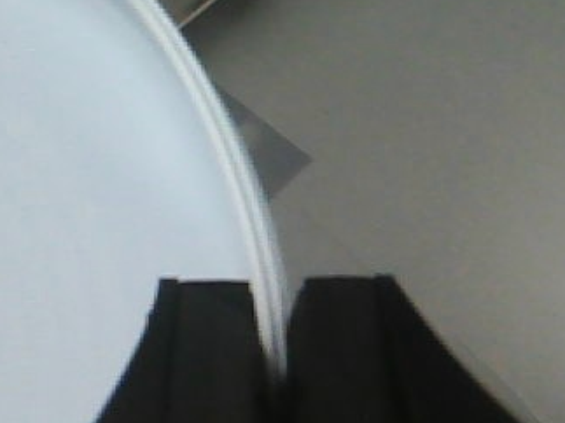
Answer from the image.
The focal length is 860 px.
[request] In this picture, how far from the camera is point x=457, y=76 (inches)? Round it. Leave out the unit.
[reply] 55
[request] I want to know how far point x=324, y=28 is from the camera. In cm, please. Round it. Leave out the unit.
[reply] 149
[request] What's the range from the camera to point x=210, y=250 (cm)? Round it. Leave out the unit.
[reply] 16
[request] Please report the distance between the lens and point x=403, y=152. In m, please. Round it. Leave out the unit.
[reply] 1.32
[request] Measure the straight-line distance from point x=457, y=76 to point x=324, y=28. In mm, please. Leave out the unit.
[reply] 251
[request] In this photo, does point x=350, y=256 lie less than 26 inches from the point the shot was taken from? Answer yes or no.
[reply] No.
